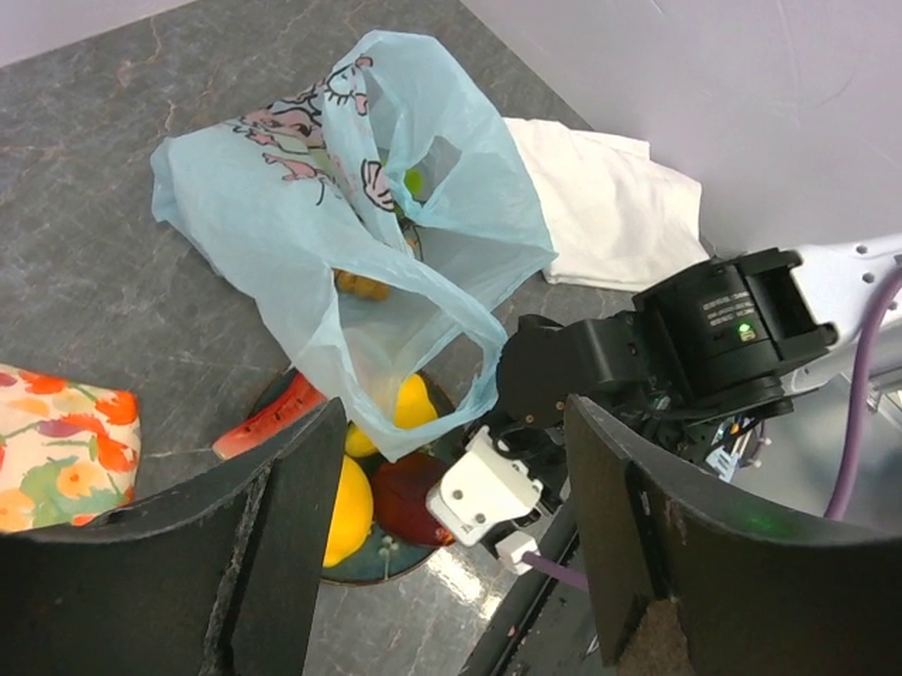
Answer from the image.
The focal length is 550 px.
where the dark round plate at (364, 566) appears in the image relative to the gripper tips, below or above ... Below.
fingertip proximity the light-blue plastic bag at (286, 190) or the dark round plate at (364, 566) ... The light-blue plastic bag.
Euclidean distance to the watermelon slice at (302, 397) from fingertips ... 0.348 metres.
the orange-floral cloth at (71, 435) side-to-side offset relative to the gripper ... 0.283 metres to the left.
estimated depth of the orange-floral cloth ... 0.402 metres.
